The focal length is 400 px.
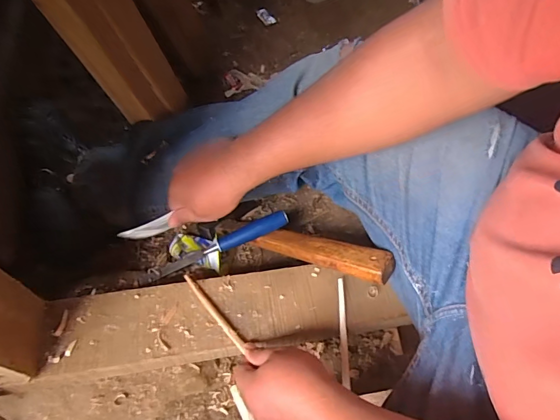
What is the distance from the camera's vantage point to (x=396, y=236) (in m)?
0.474

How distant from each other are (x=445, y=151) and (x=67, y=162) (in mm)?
539

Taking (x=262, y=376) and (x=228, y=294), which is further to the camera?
(x=228, y=294)

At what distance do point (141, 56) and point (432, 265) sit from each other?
0.495 meters

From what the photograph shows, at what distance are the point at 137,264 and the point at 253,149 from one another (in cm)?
28.5

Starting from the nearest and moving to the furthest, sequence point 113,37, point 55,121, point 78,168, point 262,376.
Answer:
point 262,376
point 113,37
point 78,168
point 55,121

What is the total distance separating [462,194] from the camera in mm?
429

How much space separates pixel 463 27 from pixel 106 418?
544 millimetres

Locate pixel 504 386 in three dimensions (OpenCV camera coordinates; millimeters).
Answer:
(165, 130, 291)

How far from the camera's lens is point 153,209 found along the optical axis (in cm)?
60.9

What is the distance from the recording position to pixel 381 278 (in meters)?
0.476

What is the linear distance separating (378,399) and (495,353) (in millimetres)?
209

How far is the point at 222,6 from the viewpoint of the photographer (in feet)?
3.293

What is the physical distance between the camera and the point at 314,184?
1.955 ft

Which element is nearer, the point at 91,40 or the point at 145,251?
the point at 91,40

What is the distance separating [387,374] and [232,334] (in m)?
0.248

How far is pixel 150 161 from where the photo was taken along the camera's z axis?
1.992 feet

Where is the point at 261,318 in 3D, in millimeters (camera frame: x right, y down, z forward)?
(-24, 136, 496)

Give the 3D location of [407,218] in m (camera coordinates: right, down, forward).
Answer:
(0.149, 0.010, 0.463)

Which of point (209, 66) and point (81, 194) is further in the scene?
point (209, 66)

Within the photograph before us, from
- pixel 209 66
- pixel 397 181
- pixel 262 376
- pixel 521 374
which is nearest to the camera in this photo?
pixel 521 374

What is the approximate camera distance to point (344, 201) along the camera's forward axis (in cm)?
53.4

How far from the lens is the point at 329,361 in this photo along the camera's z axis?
1.843ft
